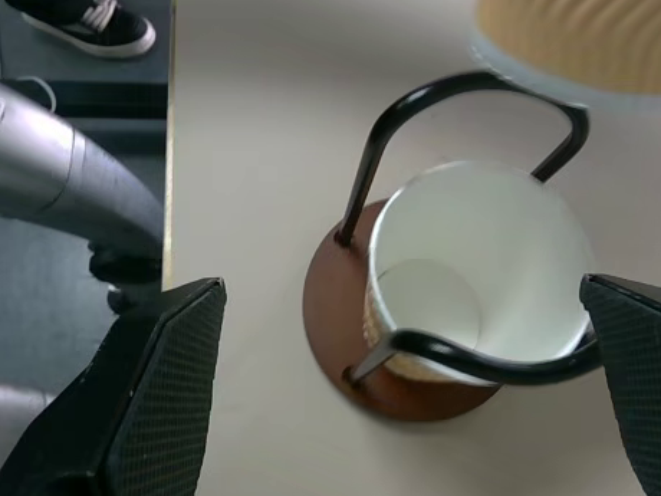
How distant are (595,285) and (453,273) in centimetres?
17.1

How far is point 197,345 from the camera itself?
0.288 feet

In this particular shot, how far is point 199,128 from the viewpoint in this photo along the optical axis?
29.1 cm

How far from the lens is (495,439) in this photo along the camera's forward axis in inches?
9.91

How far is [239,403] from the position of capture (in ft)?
0.815

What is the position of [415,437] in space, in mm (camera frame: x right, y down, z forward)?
(38, 84, 252)

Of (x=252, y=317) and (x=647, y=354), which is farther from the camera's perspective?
(x=252, y=317)

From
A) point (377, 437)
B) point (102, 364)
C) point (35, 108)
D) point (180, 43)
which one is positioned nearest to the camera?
point (102, 364)

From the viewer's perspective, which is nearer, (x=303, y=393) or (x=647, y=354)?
(x=647, y=354)

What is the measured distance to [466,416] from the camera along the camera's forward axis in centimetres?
25.6

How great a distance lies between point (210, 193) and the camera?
280 millimetres

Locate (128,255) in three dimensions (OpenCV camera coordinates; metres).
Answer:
(-0.228, 0.008, 0.647)

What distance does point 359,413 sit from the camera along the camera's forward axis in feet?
0.830

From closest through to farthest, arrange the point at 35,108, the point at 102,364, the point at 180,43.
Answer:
the point at 102,364
the point at 180,43
the point at 35,108

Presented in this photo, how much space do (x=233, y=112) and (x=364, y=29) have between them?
91mm

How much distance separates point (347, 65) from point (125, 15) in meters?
1.018

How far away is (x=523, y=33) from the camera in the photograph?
0.419 ft

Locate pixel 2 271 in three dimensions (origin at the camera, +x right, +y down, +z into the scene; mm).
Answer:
(-595, 42, 1037)

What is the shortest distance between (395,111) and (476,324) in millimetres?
129

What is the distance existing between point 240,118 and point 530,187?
16.2 centimetres

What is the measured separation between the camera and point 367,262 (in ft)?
0.892

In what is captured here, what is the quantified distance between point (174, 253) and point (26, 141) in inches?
10.13
